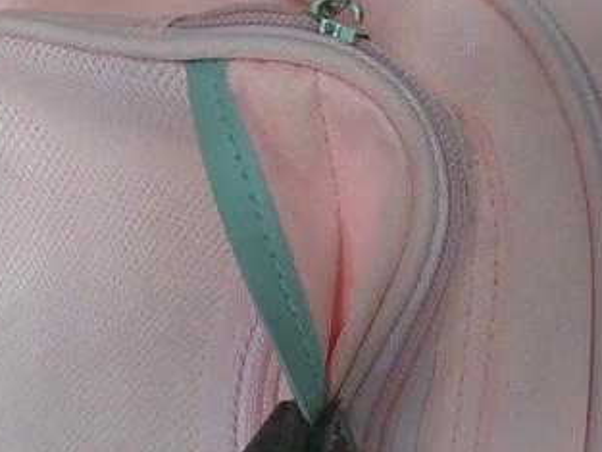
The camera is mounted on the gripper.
Operator: Based on this photo, what's the distance between the grey strip @ 241,202 and pixel 568,358? Round it.
Robot: 0.08 m
Operator: How far does the camera sit from the grey strip @ 241,202? Round it.
Robot: 0.15 m
Operator: What's the distance from my viewpoint to pixel 518,16? Round it.
Robot: 0.16 m
